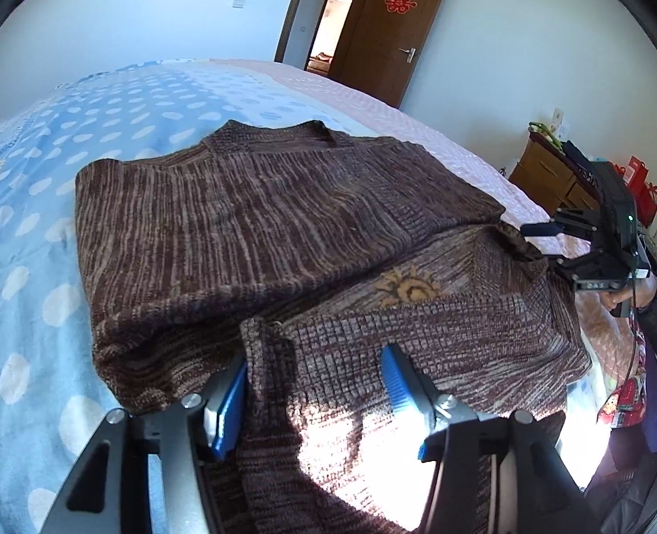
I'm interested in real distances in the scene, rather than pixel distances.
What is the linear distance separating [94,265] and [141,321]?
0.058m

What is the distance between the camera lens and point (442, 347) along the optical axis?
12.8 cm

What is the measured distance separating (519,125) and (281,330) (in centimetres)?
208.9

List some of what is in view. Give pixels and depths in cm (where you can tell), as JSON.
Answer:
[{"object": "dotted bedspread", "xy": [25, 252]}, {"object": "brown knit sweater", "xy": [283, 224], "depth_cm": 15.8}, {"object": "sun emblem", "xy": [409, 285], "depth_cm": 15.7}]

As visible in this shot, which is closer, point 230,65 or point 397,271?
point 397,271

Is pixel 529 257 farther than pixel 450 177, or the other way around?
pixel 450 177

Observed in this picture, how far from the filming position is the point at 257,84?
1.526 feet

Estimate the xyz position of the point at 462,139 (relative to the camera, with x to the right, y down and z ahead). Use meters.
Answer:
(1.024, -0.985, 1.740)

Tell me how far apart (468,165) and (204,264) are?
1.634 feet

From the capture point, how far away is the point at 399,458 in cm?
8.7

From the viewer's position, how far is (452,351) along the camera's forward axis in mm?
127

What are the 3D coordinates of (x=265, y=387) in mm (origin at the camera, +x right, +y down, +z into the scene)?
(-23, 45, 93)

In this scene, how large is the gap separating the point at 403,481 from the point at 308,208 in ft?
0.534

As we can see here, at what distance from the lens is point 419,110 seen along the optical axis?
1.904 m

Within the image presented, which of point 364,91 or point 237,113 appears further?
point 364,91

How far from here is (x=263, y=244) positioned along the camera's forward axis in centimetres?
14.3

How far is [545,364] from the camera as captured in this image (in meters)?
0.138

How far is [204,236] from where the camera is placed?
0.136 meters
